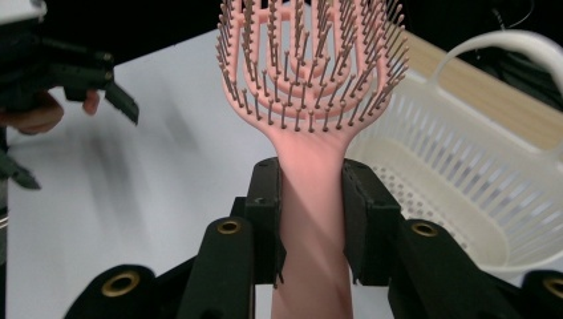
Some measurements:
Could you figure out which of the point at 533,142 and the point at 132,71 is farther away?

the point at 132,71

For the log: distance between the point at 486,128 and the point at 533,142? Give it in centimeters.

~19.5 cm

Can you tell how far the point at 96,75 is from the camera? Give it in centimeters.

~26.5 cm

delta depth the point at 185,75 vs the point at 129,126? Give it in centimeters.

~6.1 cm

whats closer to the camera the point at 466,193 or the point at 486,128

the point at 486,128

